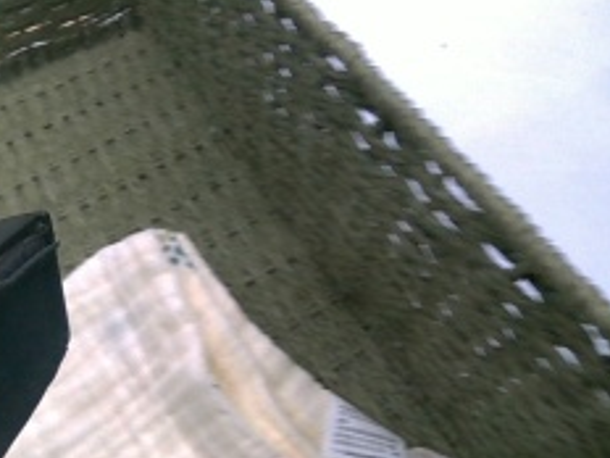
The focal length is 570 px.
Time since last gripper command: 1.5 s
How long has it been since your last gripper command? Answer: It has been 1.5 s since my last gripper command.
what is distance of the white label at (x=361, y=454) to the camera
(in millimeters) No need to be exact. Digits only. Answer: 191
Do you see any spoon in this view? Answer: No, there is no spoon in view.
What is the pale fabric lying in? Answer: The pale fabric is lying in a woven basket.
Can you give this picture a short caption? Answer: A cream cloth with a printed tag rests inside a woven olive-brown basket on a white surface.
Determine the distance from the white label at (x=361, y=454) to the spot at (x=556, y=69). (in millimeters) No need to be exact. Digits only. Answer: 240
